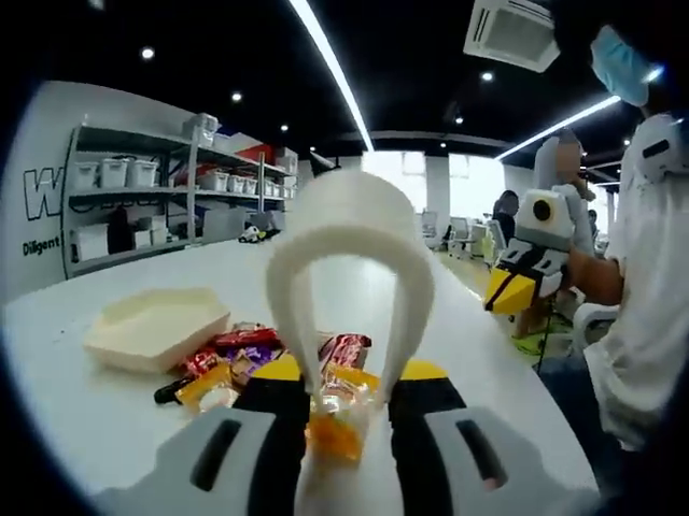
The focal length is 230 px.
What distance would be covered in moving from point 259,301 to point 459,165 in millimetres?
6061

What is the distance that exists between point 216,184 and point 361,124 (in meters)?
2.603

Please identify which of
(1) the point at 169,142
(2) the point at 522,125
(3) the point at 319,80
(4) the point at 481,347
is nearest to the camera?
(4) the point at 481,347

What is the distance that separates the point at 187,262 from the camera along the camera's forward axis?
644mm

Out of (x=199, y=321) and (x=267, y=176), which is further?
(x=267, y=176)

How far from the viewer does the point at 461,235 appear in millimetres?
4737

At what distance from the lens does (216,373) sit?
5.35 inches

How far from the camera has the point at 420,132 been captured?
4.400 meters

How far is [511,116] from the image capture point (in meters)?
2.728

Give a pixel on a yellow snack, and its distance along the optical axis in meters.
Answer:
(336, 424), 0.108 meters

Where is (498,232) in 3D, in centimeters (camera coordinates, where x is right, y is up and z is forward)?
(136.4, 23.2, 172.7)

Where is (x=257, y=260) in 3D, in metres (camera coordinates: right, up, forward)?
(-0.286, -0.007, 0.679)

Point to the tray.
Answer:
[156, 328]

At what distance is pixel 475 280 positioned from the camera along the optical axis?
2.976m

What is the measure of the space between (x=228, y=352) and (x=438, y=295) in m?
0.332

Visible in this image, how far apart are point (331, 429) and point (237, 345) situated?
0.133 m

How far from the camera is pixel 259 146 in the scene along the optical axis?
3978 millimetres

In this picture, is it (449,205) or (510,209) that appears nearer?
(510,209)

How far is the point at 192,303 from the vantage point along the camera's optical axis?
0.273 meters
